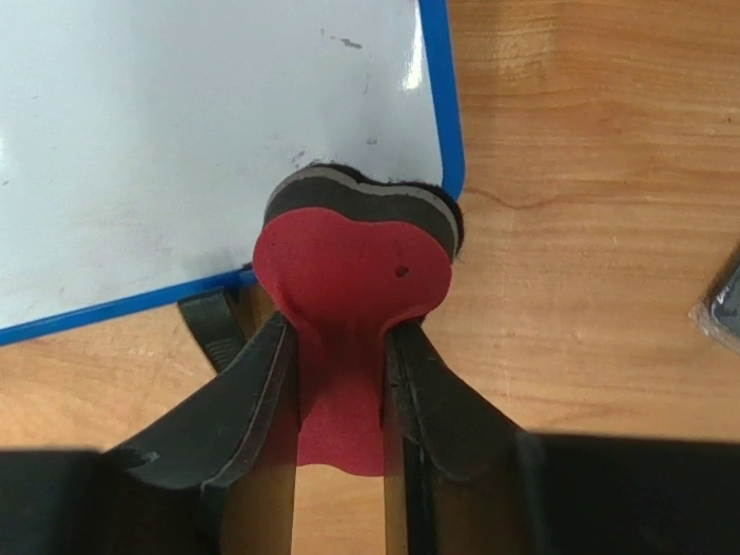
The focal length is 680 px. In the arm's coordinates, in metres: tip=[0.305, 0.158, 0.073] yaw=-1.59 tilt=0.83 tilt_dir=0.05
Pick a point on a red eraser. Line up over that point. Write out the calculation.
Red eraser: at (354, 271)
Spot straight below the gripper: (334, 329)
Offset right in the picture: about 0.007 m
Offset up in the picture: about 0.015 m
Picture right, in the arm's axes = (cos(yaw), sin(yaw)) = (cos(-1.59), sin(-1.59)) = (-0.019, -1.000)
Picture up, in the arm's axes = (-sin(yaw), cos(yaw)) = (1.000, -0.019)
Move = offset right * picture right + offset up * picture up = 0.007 * (-0.019, -1.000) + 0.015 * (1.000, -0.019) = (0.015, -0.007) m
Goal = tip + move = (0.305, 0.158) + (0.015, -0.007) = (0.320, 0.151) m
Distance to move = sqrt(0.015^2 + (-0.007)^2) = 0.017 m
Lined up before moving (within 0.02 m)? 0.017 < 0.02, so yes
